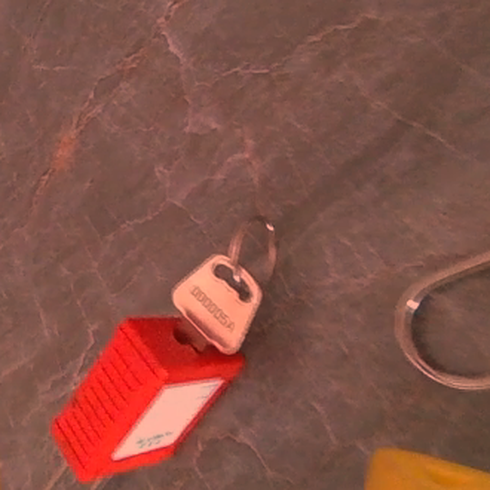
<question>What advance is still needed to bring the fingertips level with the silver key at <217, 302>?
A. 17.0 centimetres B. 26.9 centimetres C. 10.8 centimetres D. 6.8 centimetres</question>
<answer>D. 6.8 centimetres</answer>
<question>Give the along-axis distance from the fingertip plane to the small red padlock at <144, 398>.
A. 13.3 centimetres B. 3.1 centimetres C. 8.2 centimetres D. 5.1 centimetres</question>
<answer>D. 5.1 centimetres</answer>
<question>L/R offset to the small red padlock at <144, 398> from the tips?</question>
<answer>Left 0.9 centimetres.</answer>
